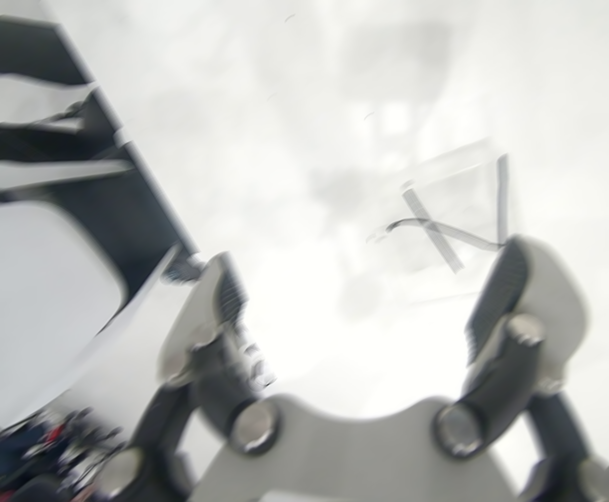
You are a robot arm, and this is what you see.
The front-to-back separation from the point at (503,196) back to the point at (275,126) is 4.6 cm.
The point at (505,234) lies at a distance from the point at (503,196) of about 3.2 cm.
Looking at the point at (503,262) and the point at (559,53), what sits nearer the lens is the point at (503,262).
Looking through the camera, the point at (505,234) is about 17.9 cm away.
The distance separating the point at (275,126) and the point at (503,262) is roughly 18.9 cm.
